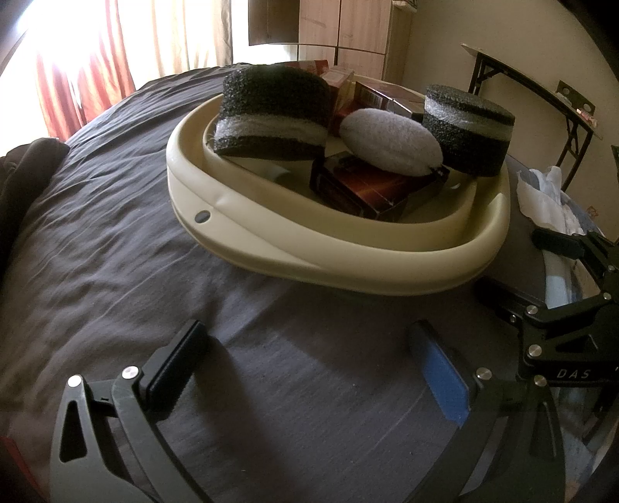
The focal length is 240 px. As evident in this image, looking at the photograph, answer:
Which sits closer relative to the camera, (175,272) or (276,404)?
(276,404)

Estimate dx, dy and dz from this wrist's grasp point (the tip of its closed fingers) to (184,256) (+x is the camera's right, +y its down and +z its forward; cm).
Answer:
(-7.5, -3.8, 0.2)

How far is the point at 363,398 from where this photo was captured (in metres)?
0.095

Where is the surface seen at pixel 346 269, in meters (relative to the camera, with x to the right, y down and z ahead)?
(0.013, 0.002, 0.072)

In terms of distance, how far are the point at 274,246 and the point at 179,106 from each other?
1.144 ft

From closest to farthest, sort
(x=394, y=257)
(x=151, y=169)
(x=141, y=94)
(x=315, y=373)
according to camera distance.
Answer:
(x=394, y=257) < (x=315, y=373) < (x=151, y=169) < (x=141, y=94)

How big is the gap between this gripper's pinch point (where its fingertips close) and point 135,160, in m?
0.246

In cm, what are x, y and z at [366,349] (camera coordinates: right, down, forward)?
(3.0, 4.3, 10.9)

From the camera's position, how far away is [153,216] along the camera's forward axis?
0.150 m

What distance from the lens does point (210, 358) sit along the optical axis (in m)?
0.103

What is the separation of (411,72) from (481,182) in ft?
6.258

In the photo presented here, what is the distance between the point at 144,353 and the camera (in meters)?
0.099

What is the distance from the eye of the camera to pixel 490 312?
12.0 centimetres

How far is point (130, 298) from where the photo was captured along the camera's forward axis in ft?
0.376

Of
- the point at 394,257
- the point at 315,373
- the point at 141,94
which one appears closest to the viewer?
the point at 394,257

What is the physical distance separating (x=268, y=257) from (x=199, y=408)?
0.269ft

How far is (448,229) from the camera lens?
93mm

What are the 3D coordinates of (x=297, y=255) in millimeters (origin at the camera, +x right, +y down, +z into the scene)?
(-3, -2, 75)

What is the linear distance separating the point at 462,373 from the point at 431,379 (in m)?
0.021

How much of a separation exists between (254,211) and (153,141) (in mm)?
249

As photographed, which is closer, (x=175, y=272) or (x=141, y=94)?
(x=175, y=272)

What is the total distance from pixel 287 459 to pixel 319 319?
73mm

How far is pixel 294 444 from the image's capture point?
8.2 centimetres

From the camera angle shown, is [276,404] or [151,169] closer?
[276,404]

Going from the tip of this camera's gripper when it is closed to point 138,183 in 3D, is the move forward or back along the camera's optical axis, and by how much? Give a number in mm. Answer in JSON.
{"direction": "forward", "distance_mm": 40}

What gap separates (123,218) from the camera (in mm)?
148

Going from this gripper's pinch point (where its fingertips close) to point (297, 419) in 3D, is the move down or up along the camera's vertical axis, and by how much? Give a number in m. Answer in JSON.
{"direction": "down", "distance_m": 0.036}
